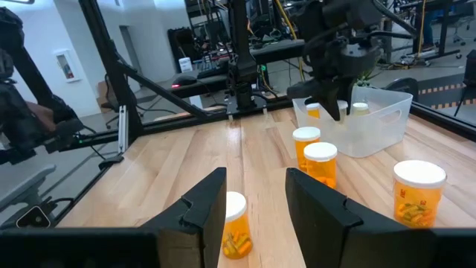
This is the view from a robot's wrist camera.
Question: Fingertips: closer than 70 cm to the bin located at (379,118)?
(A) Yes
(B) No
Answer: A

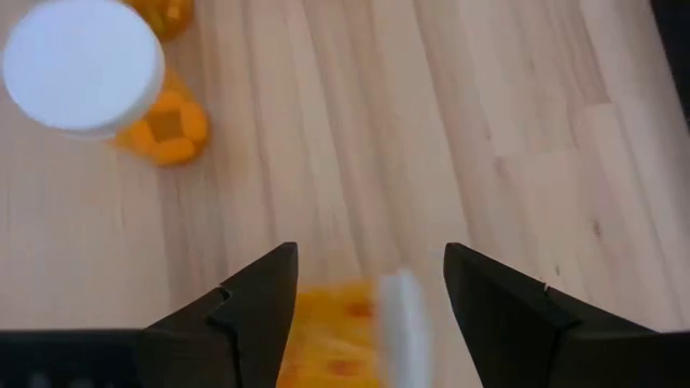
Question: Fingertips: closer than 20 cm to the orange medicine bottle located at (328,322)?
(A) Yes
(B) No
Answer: A

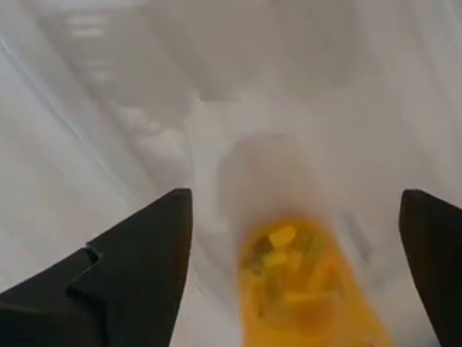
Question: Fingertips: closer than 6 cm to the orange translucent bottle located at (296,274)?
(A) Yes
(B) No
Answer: A

